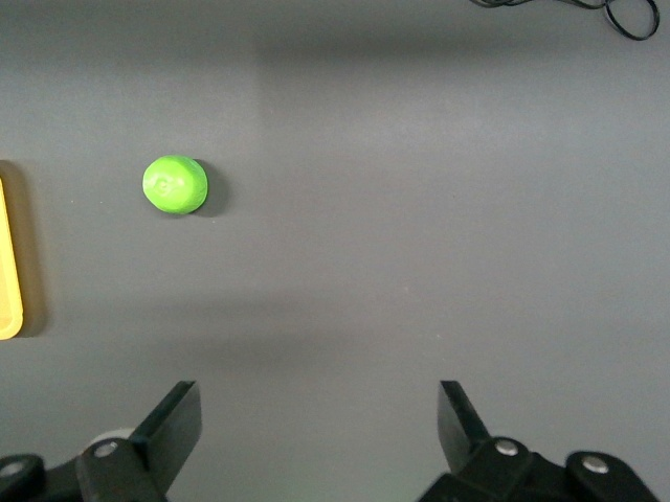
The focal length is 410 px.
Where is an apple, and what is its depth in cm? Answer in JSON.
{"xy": [174, 184], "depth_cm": 50.7}
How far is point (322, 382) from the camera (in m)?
0.614
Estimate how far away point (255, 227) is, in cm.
57.6
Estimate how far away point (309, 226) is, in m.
0.573
